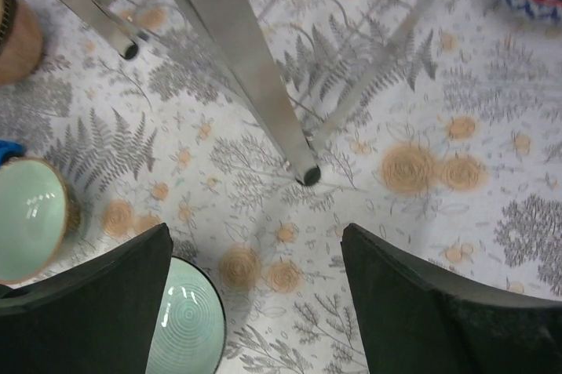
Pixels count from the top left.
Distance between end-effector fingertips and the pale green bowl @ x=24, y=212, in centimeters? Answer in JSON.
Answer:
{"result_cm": 32.0}
